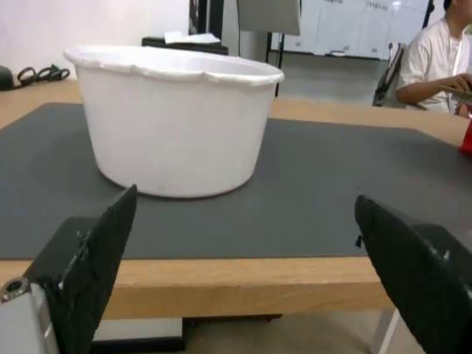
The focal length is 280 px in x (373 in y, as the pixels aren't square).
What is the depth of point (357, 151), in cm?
48.7
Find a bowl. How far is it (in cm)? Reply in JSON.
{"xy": [173, 117], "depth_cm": 24.6}
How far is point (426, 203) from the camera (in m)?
0.347
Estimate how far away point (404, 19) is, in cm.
280.9
